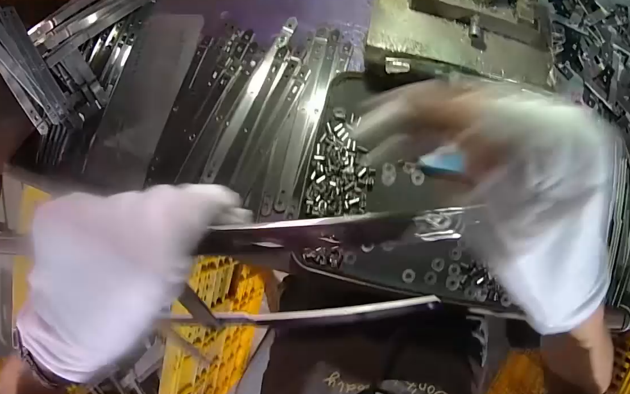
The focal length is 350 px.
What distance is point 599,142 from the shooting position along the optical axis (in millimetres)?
87

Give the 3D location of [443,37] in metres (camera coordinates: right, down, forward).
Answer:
(0.112, -0.137, 0.266)

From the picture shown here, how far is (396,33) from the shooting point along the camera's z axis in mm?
270

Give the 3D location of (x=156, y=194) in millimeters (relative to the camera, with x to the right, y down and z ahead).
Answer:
(-70, -1, 143)

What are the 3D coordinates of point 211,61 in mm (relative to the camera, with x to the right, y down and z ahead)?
(-134, -178, 420)

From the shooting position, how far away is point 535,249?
0.102 metres

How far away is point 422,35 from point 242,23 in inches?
10.38

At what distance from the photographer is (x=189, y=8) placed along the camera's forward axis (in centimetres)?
43.6

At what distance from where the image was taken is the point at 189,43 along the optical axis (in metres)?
0.429

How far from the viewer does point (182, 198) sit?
143 millimetres

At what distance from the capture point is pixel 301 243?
0.324 metres

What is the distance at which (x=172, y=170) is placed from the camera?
1.363ft

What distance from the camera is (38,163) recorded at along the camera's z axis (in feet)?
1.450
